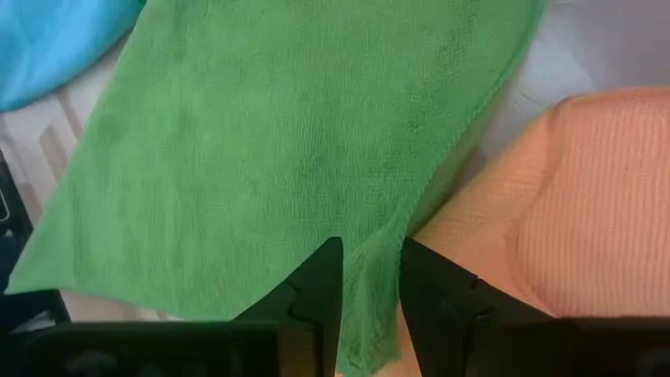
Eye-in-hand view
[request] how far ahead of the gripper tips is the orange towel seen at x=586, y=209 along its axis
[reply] 0.007 m
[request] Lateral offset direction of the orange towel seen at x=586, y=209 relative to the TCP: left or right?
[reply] right
